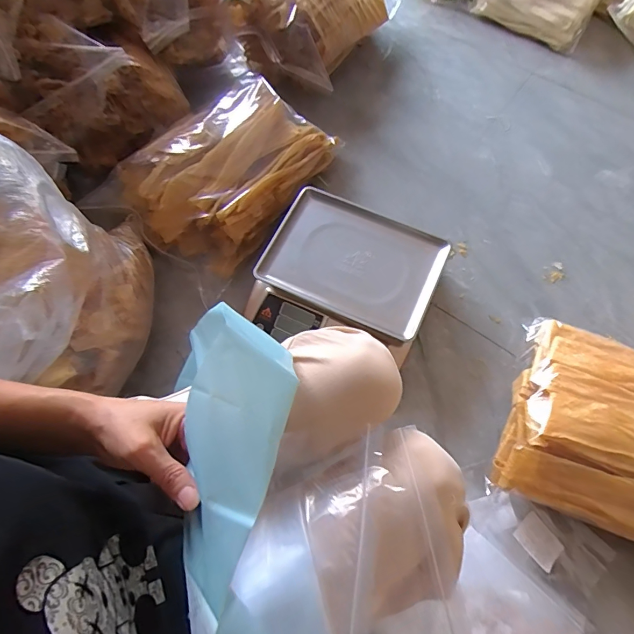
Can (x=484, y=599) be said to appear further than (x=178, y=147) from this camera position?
No

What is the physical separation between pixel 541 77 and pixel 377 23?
458 mm

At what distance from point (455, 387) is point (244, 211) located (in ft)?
1.834

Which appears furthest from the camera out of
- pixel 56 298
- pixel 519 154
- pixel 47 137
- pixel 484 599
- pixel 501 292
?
pixel 519 154

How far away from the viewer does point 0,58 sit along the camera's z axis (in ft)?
2.329

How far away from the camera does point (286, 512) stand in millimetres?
396

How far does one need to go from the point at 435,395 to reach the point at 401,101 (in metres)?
0.739

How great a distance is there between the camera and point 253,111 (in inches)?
34.01

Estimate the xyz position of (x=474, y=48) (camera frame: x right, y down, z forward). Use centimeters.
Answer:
(43.1, -73.2, 110.3)

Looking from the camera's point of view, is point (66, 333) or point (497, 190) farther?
point (497, 190)

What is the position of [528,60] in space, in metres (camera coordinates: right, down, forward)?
(0.576, -0.695, 1.094)

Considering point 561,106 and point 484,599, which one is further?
point 561,106

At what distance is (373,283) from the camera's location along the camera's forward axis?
2.557ft

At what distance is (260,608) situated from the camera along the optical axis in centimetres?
35.4

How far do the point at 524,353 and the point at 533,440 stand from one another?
0.188 metres

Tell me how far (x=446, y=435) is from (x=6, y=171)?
30.98 inches

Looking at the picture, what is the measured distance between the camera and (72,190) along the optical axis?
955mm

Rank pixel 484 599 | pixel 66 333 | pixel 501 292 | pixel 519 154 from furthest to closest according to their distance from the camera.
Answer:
pixel 519 154 → pixel 501 292 → pixel 484 599 → pixel 66 333

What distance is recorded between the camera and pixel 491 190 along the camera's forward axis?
0.944m

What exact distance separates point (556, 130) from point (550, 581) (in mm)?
1012

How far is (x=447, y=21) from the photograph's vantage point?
114.0 cm

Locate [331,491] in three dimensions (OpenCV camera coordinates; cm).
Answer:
(1.5, 17.0, 39.0)

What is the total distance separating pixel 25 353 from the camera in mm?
504
